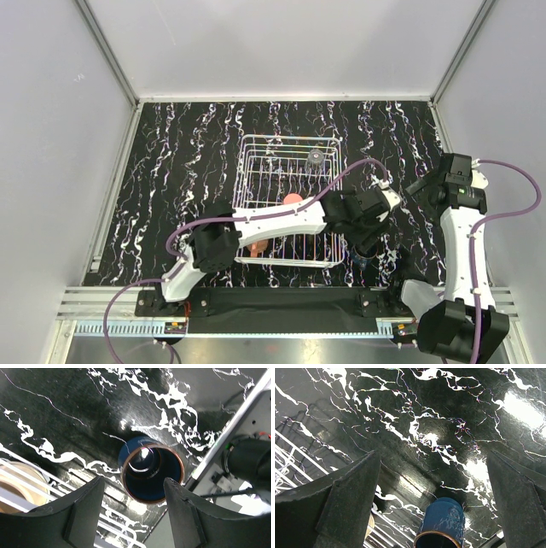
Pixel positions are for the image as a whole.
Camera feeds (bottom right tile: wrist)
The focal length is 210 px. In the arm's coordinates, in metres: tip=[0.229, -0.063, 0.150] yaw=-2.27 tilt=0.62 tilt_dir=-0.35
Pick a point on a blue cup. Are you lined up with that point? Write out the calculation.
Blue cup: at (441, 521)
Going straight down, the gripper lands at: (459, 414)
Error right in the image: about -0.014 m
Error up in the image: about -0.133 m
Image right, in the arm's axes = (cos(yaw), sin(yaw)) = (cos(-2.27), sin(-2.27)) = (-0.644, -0.765)
Image up, in the arm's axes = (-sin(yaw), cos(yaw)) = (0.765, -0.644)
Move = error right * image right + error up * image up = -0.014 * (-0.644, -0.765) + (-0.133) * (0.765, -0.644) = (-0.093, 0.096) m
Goal = tip + move = (0.229, -0.063) + (-0.093, 0.096) = (0.136, 0.033) m
Distance to move = sqrt((-0.093)^2 + 0.096^2) = 0.134 m
Lined up (within 0.02 m)? 0.134 >= 0.02, so no
